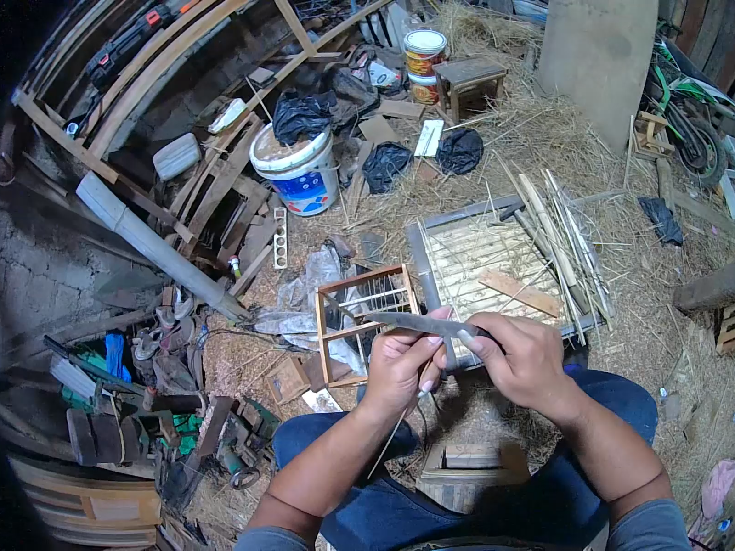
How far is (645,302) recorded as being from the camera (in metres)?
0.607

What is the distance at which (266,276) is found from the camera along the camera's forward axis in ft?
3.699

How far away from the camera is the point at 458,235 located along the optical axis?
59.0 cm

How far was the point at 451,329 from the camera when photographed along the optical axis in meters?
0.278

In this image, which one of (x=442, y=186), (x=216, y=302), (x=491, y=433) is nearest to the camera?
(x=491, y=433)

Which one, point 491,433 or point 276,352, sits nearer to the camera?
point 491,433

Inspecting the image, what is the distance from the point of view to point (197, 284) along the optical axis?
0.851 metres

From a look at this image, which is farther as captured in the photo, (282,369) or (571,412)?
(282,369)

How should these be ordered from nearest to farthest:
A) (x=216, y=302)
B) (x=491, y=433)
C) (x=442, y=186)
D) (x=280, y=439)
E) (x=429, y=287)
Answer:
(x=280, y=439) < (x=429, y=287) < (x=491, y=433) < (x=216, y=302) < (x=442, y=186)

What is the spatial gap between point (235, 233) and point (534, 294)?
3.719 feet

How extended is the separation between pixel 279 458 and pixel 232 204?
1.090m

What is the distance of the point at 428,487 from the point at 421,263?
1.672ft

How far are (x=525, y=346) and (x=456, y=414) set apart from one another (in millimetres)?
660

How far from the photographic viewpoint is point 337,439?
0.300 meters

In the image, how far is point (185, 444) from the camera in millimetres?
918

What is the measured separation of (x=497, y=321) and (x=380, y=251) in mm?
752

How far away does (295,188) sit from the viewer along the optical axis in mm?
975

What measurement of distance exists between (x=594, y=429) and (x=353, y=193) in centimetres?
109.5

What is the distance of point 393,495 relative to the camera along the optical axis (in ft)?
1.226

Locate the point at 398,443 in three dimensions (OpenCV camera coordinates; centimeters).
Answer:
(7.1, 46.3, 67.9)

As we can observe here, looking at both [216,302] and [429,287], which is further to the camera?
[216,302]

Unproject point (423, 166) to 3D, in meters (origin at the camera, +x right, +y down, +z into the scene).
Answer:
(0.208, -0.429, 1.037)

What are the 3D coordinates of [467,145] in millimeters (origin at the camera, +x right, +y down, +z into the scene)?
(372, -509, 968)
